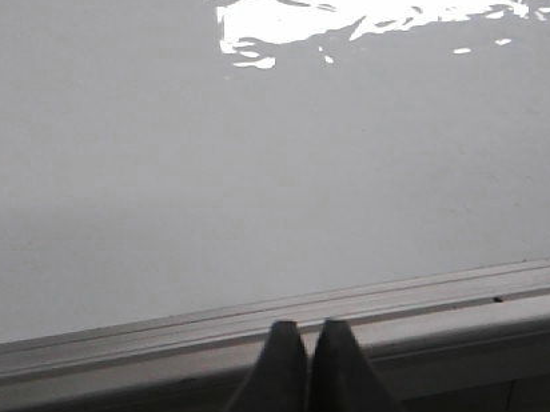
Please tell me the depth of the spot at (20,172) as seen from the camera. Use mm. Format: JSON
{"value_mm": 197}

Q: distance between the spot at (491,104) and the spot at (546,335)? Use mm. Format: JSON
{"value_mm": 73}

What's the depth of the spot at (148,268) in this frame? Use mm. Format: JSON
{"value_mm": 192}

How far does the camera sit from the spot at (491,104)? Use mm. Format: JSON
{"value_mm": 207}

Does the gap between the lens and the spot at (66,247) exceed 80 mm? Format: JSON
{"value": true}

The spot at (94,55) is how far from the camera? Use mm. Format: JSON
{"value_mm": 204}

